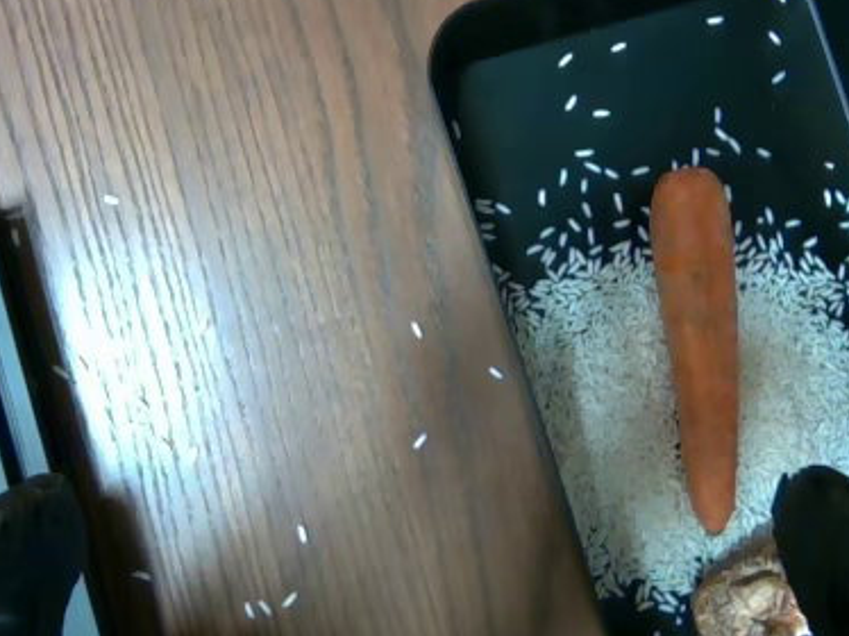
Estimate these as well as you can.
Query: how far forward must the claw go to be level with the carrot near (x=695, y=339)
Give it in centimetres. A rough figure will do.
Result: 15
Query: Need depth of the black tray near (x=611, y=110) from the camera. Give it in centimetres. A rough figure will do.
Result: 29
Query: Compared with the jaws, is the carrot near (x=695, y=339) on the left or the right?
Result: right
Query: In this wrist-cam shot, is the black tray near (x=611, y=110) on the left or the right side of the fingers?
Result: right
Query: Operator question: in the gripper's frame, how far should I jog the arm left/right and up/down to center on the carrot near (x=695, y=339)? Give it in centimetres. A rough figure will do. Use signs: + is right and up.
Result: [10, -7]
